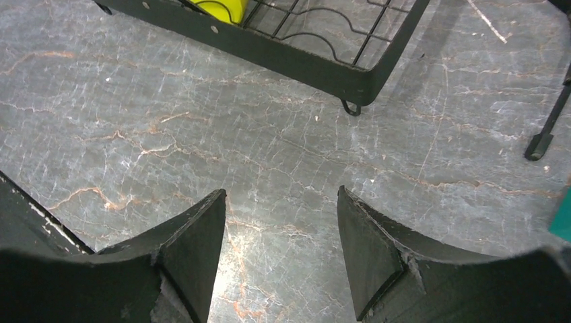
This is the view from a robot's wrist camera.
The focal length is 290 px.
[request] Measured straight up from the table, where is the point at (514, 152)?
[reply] Its height is 0.0 centimetres.
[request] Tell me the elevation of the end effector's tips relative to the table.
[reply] The drop is 11.3 centimetres.
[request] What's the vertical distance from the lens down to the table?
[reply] The camera is at 25.7 centimetres.
